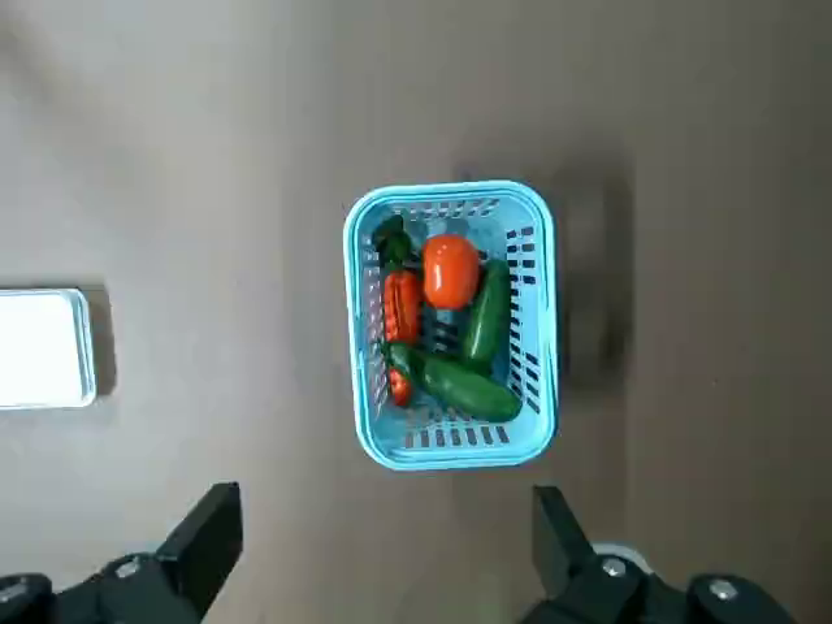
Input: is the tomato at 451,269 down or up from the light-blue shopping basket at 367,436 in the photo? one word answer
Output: up
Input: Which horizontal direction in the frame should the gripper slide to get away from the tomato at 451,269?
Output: left
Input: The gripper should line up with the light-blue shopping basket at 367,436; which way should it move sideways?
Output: left
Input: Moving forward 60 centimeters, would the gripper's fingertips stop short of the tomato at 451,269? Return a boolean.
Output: false
